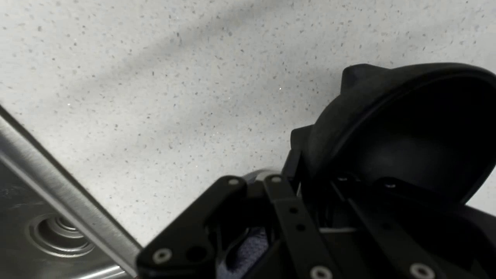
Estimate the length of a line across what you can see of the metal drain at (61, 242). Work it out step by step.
Physical size ≈ 11.0 cm
Edge pixels: (33, 219), (79, 256)
Size in pixels = √((79 - 33)² + (256 - 219)²) = 59 px
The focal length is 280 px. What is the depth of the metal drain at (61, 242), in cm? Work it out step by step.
Depth = focal length × physical size / size in pixels = 280 × 11.0 / 59 = 52.2 cm
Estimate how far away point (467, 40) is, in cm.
24.9
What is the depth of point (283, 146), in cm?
29.2
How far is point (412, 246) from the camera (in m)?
0.08
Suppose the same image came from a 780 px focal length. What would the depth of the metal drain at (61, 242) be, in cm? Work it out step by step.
Depth = focal length × physical size / size in pixels = 780 × 11.0 / 59 = 145.4 cm
